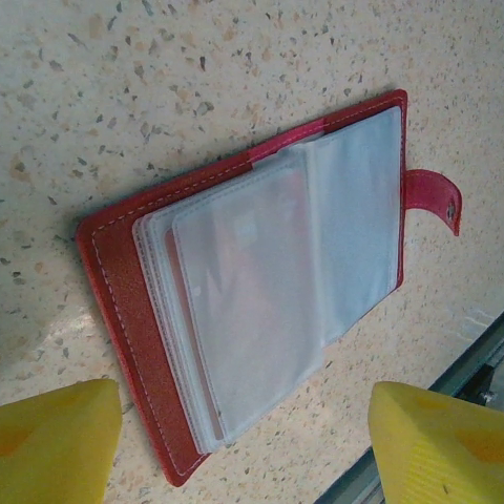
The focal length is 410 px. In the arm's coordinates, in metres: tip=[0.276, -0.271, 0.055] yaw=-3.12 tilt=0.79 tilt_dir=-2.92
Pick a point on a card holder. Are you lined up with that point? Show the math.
Card holder: at (108, 247)
Spot straight below the gripper: (155, 340)
Offset right in the picture: about -0.011 m
Offset up in the picture: about 0.031 m
Picture right, in the arm's axes = (cos(yaw), sin(yaw)) = (cos(-3.12), sin(-3.12)) = (-1.000, -0.022)
Picture up, in the arm's axes = (-sin(yaw), cos(yaw)) = (0.022, -1.000)
Move = offset right * picture right + offset up * picture up = -0.011 * (-1.000, -0.022) + 0.031 * (0.022, -1.000) = (0.012, -0.031) m
New position = tip + move = (0.276, -0.271) + (0.012, -0.031) = (0.288, -0.302) m
Length of the move = sqrt(0.012^2 + (-0.031)^2) = 0.033 m
Lined up (within 0.02 m)? 0.033 >= 0.02, so no
